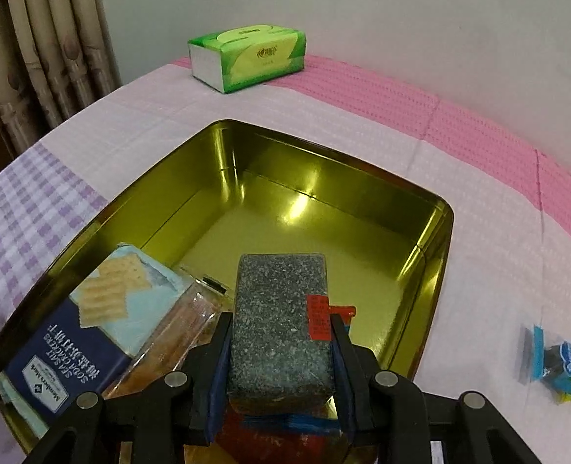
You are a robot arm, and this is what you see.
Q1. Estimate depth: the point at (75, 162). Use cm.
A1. About 25.7 centimetres from the camera.

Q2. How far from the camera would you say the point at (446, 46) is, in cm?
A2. That's 30.6 centimetres.

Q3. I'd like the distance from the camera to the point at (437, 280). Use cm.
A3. That's 12.7 centimetres.

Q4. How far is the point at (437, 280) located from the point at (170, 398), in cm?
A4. The distance is about 12.1 centimetres.

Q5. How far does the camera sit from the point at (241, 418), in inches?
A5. About 4.4 inches.

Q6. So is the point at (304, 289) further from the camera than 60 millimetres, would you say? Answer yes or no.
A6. Yes.

